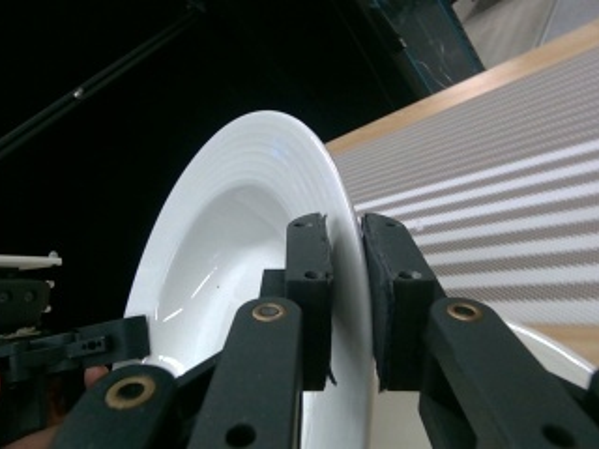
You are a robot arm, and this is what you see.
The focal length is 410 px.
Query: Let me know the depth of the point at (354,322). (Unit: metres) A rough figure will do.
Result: 0.09 metres.
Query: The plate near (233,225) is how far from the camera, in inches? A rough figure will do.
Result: 8 inches.
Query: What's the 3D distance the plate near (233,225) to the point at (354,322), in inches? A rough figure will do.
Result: 5 inches.
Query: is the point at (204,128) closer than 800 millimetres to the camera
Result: Nope.
